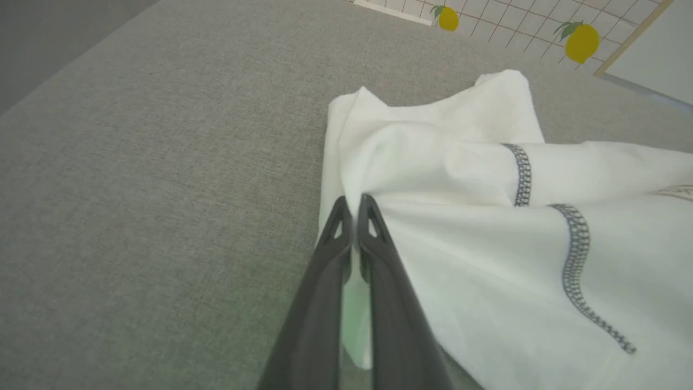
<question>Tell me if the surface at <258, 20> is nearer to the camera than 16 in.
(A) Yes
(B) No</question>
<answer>A</answer>
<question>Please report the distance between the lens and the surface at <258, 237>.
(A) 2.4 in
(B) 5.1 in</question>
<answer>B</answer>
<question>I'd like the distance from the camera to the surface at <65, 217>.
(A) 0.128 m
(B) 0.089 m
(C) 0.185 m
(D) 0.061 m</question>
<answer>A</answer>
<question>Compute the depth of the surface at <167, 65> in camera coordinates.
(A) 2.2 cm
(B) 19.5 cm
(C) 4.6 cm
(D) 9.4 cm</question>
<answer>B</answer>
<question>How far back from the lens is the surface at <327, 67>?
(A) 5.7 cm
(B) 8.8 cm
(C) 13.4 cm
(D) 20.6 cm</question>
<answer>D</answer>
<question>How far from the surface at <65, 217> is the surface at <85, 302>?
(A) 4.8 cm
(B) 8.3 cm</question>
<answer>A</answer>
